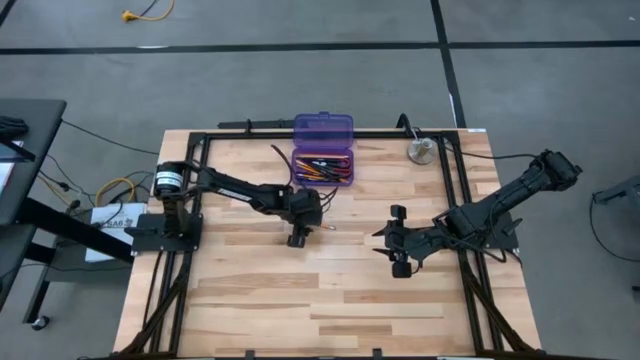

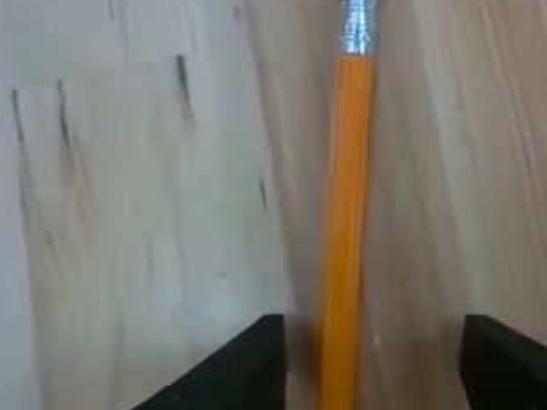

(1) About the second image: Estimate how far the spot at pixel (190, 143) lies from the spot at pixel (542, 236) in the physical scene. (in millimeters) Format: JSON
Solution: {"value_mm": 60}
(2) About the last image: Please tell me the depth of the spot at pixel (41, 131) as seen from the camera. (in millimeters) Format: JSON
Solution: {"value_mm": 105}
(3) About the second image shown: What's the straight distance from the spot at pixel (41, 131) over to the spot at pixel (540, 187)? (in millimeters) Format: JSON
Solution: {"value_mm": 86}
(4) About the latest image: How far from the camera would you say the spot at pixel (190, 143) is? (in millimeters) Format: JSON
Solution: {"value_mm": 100}
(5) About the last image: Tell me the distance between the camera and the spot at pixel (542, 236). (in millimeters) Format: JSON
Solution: {"value_mm": 88}
